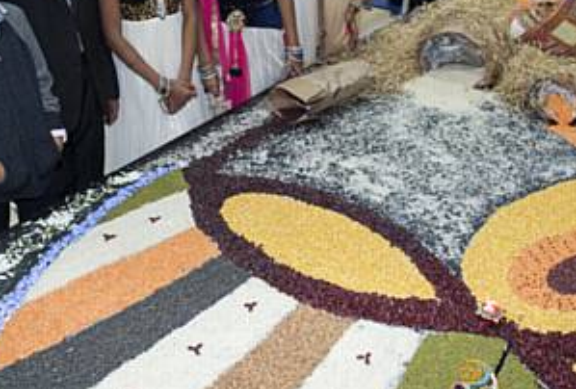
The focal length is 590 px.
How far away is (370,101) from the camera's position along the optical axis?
2.27m

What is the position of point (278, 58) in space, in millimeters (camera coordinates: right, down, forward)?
(-39, -587, 2497)

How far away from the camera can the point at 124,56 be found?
6.61 ft

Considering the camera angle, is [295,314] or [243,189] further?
[243,189]

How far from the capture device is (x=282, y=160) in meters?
1.88

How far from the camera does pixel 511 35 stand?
2.71 metres

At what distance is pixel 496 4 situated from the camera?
3.37 m

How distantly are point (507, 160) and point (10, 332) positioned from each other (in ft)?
4.92

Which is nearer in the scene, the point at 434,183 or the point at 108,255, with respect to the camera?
the point at 108,255

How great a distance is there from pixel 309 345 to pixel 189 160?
82 cm

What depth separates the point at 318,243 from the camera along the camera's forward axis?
1.53m

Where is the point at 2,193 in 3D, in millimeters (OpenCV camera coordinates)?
(-750, -9, 1602)

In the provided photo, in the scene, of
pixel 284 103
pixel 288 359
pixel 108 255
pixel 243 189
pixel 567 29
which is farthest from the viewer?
pixel 567 29

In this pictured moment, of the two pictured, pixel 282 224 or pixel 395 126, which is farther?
pixel 395 126

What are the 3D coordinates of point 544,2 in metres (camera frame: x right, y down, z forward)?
(1.19, -0.89, 2.62)

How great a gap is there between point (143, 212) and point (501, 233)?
96cm

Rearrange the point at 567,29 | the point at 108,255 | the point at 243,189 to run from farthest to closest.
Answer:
the point at 567,29 > the point at 243,189 > the point at 108,255

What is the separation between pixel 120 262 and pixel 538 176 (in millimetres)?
1274

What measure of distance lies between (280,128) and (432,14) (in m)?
1.52

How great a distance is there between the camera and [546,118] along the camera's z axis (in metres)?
2.17

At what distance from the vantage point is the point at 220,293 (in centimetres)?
137

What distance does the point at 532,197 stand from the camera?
1735 millimetres

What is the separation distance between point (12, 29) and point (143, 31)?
1.89 feet
